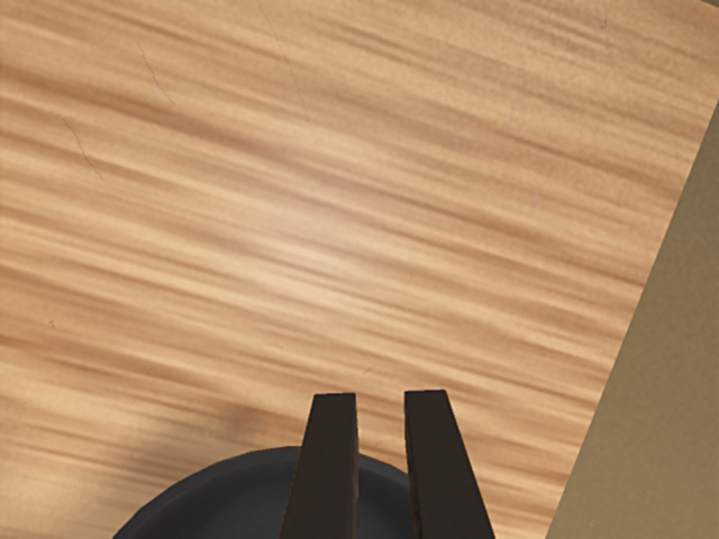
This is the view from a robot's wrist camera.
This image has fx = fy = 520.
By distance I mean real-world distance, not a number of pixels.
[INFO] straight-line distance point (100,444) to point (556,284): 14.6 cm.
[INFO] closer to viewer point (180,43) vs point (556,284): Point (180,43).
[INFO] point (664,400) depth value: 17.1 cm.
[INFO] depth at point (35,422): 15.3 cm.
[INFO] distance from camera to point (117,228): 14.6 cm.
